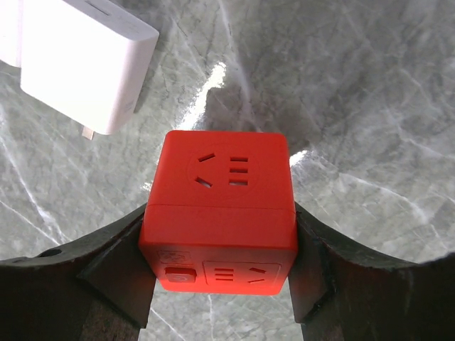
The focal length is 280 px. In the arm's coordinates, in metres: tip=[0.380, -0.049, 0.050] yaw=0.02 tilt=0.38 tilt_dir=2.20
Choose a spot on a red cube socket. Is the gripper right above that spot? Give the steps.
Red cube socket: at (219, 206)
Where the gripper would land: (222, 203)
Error right in the picture ~ 0.008 m
Error up in the picture ~ 0.026 m
Picture right, in the arm's axes = (cos(yaw), sin(yaw)) = (cos(0.02), sin(0.02)) = (1.000, 0.020)
Picture up, in the arm's axes = (-sin(yaw), cos(yaw)) = (-0.020, 1.000)
Move = error right * picture right + error up * picture up = 0.008 * (1.000, 0.020) + 0.026 * (-0.020, 1.000) = (0.007, 0.026) m
Target = tip + move = (0.380, -0.049) + (0.007, 0.026) = (0.387, -0.023) m
Distance to move = sqrt(0.007**2 + 0.026**2) = 0.027 m
Lined up (within 0.02 m)? 0.027 >= 0.02, so no
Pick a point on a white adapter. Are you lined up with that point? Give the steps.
White adapter: at (85, 64)
Where the gripper would land: (222, 203)
Error right in the picture ~ -0.067 m
Error up in the picture ~ 0.068 m
Picture right, in the arm's axes = (cos(yaw), sin(yaw)) = (cos(0.02), sin(0.02)) = (1.000, 0.020)
Picture up, in the arm's axes = (-sin(yaw), cos(yaw)) = (-0.020, 1.000)
Move = error right * picture right + error up * picture up = -0.067 * (1.000, 0.020) + 0.068 * (-0.020, 1.000) = (-0.068, 0.067) m
Target = tip + move = (0.380, -0.049) + (-0.068, 0.067) = (0.312, 0.018) m
Distance to move = sqrt((-0.068)**2 + 0.067**2) = 0.095 m
Lined up (within 0.02 m)? 0.095 >= 0.02, so no
